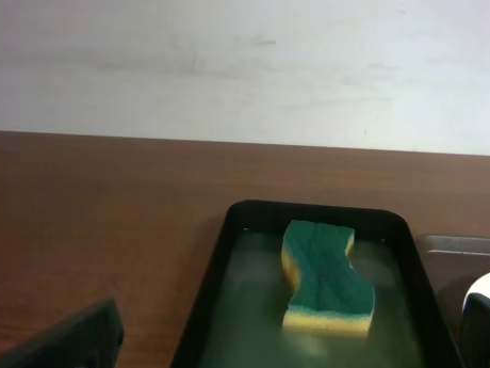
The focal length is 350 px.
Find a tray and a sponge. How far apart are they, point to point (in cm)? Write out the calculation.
Tray: pixel (237, 348), depth ≈ 26.1 cm
Sponge: pixel (331, 303), depth ≈ 27.7 cm
Offset in the image plane ≈ 7.9 cm
Depth offset = 27.7 - 26.1 = 1.6 cm
Distance = sqrt(offset in the image plane^2 + depth offset^2) = sqrt(7.9^2 + 1.6^2) = 8.1 cm
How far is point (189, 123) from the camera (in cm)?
61.0
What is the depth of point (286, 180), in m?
0.491
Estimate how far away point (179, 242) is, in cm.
36.4
